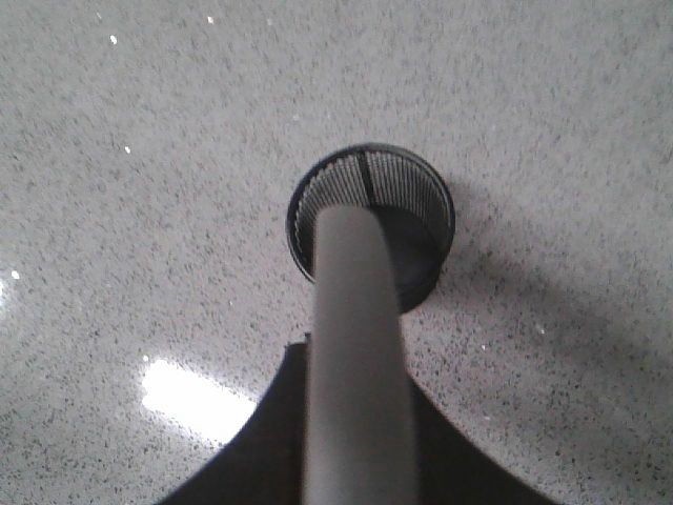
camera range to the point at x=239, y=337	0.366 m
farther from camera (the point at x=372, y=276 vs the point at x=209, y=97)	The point at x=209, y=97
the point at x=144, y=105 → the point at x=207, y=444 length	0.273 m
